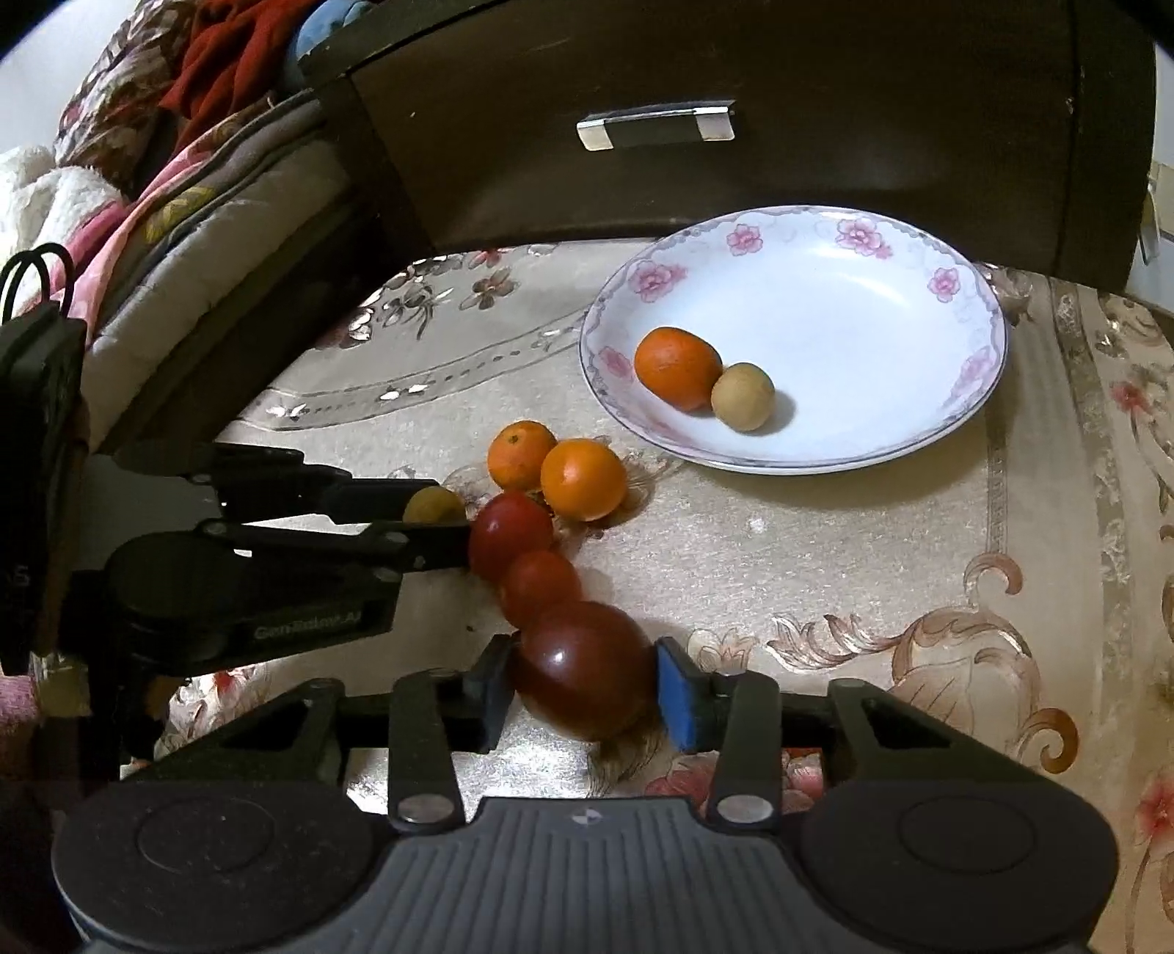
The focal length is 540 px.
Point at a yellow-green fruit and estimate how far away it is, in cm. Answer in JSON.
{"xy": [743, 392], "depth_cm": 19.1}
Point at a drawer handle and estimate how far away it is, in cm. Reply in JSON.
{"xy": [666, 124], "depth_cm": 23.0}
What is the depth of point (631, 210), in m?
0.31
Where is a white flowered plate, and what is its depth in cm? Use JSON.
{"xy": [878, 336], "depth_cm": 20.8}
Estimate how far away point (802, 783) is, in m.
0.12
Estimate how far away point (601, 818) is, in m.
0.06
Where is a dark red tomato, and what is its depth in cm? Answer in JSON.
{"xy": [511, 525], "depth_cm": 19.5}
